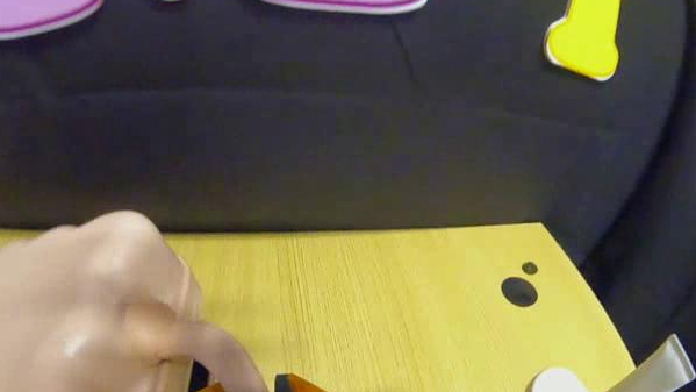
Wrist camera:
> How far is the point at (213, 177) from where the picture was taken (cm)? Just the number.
35.4
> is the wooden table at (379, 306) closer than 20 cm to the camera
Nope.
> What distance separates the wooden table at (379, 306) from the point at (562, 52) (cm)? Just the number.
39.4
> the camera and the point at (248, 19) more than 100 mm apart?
Yep.
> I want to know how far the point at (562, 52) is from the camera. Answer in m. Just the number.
0.350
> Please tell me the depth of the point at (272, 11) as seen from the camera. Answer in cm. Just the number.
25.4
